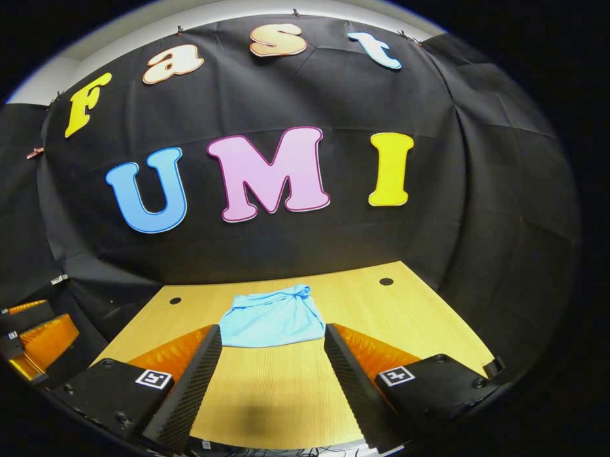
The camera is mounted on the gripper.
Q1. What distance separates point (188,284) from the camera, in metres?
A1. 0.787 metres.

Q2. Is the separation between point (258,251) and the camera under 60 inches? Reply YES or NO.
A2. YES.

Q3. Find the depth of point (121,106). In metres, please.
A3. 0.416 metres.

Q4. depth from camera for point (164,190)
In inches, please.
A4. 22.4 inches.

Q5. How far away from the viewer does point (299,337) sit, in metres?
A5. 0.503 metres.

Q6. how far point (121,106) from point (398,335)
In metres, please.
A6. 1.257 metres.

